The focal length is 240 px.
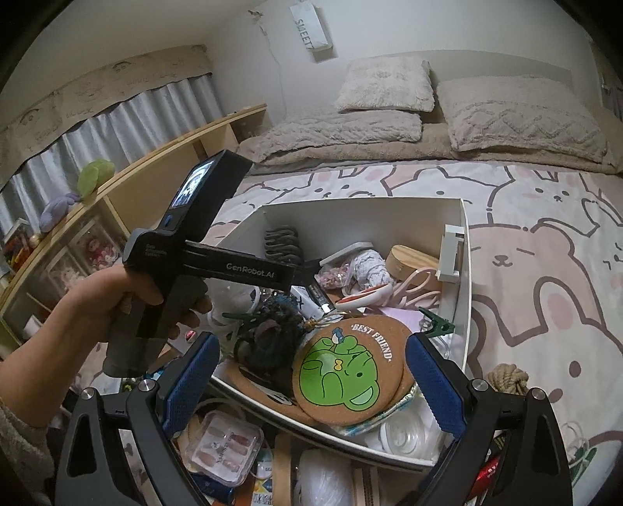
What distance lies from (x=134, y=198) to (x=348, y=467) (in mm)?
1184

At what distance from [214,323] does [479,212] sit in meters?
0.487

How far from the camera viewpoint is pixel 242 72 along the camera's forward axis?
1.026 metres

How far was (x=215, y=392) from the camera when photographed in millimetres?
243

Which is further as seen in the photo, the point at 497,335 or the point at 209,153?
the point at 209,153

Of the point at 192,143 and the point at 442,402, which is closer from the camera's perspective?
the point at 442,402

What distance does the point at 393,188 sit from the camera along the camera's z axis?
538 mm

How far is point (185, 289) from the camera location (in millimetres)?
171

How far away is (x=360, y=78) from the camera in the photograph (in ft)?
2.382

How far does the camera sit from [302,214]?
0.351 metres

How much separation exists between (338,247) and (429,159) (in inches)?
21.12

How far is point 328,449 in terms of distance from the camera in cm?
14.4

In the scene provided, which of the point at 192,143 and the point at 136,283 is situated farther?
the point at 192,143

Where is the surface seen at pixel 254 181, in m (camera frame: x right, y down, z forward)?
(-0.236, -0.343, 0.887)

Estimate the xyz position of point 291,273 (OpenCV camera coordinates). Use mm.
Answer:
(-16, 4, 175)

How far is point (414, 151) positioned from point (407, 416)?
73.2 cm

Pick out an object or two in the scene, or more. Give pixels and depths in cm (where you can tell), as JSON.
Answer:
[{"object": "rope knot", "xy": [506, 377]}, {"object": "cork coaster", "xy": [346, 373], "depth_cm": 17.6}, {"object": "bed cover", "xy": [545, 272]}]

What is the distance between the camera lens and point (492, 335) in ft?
0.680
